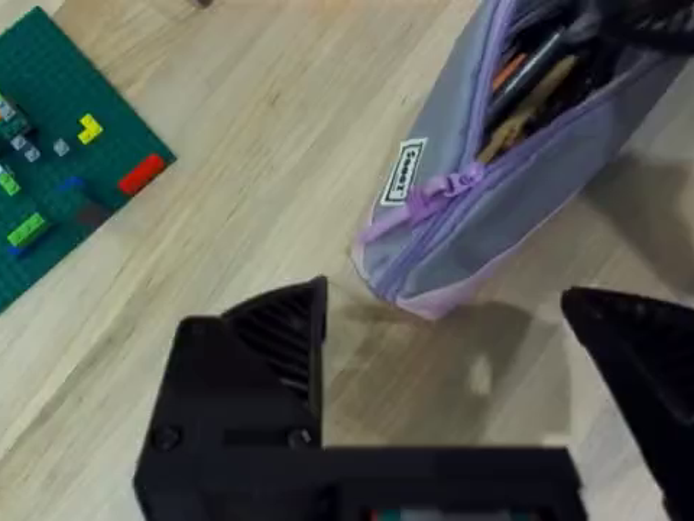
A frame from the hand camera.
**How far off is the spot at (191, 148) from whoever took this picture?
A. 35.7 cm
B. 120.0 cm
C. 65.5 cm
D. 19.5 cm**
A

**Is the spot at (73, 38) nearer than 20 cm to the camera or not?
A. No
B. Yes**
A

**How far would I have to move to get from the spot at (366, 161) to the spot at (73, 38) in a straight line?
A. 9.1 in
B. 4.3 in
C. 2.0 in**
A

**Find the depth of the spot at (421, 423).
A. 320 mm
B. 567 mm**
A

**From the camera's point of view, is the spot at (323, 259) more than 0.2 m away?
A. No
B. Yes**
B

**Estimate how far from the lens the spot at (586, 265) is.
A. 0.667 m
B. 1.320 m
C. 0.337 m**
C

